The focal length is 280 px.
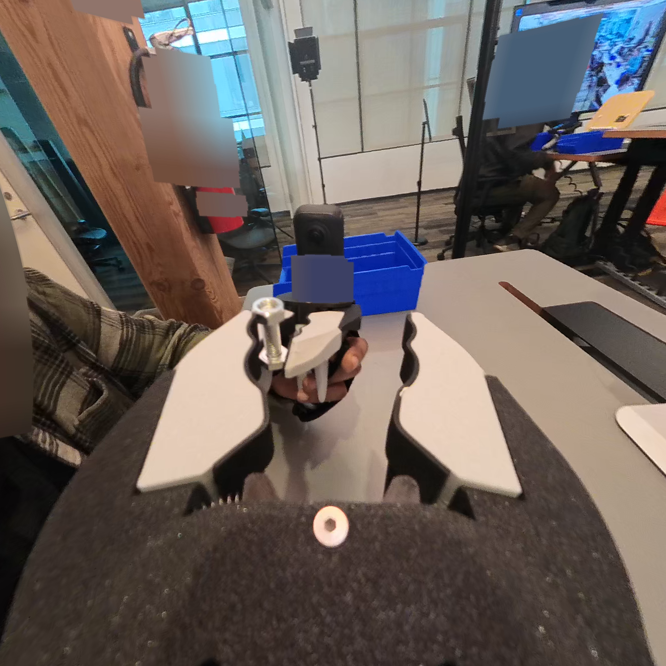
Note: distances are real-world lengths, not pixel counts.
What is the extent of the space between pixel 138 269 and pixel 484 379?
2.815 feet

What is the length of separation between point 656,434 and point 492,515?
410mm

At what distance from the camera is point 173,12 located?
131.60 inches

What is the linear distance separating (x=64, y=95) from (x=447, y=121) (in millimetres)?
5298

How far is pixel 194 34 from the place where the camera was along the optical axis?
3285 mm

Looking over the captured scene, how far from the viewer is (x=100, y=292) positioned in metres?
2.073

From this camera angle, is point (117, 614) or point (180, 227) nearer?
point (117, 614)

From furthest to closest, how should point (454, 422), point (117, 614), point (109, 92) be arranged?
1. point (109, 92)
2. point (454, 422)
3. point (117, 614)

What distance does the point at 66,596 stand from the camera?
0.044 meters

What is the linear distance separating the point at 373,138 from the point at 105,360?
17.021 ft

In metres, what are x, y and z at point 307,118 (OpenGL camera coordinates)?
(-0.372, 3.128, -4.074)

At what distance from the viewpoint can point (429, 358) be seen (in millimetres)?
96

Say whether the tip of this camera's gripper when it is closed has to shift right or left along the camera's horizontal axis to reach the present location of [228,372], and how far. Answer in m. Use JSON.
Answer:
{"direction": "left", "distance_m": 0.033}

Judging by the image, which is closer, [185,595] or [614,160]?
[185,595]

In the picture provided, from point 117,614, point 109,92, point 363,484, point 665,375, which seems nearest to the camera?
point 117,614

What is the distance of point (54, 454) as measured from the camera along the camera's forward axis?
0.272 metres

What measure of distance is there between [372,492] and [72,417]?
33.5 cm

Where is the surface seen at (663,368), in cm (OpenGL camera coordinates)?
(44.3, -4.8, -37.5)

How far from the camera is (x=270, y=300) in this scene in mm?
151

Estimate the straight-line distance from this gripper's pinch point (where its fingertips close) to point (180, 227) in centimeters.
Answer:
68.3

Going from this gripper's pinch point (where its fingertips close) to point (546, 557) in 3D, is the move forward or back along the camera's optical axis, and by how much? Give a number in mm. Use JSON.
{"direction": "back", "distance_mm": 95}

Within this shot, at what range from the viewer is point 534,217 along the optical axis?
2.217 metres

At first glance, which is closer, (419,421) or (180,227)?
(419,421)

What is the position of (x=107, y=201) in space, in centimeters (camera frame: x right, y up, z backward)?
(-50.8, 29.8, -63.0)

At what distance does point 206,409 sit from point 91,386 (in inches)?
14.64

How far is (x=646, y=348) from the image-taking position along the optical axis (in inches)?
16.10

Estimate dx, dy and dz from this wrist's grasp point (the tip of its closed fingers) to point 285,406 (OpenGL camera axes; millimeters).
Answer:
(-68, -114, -258)
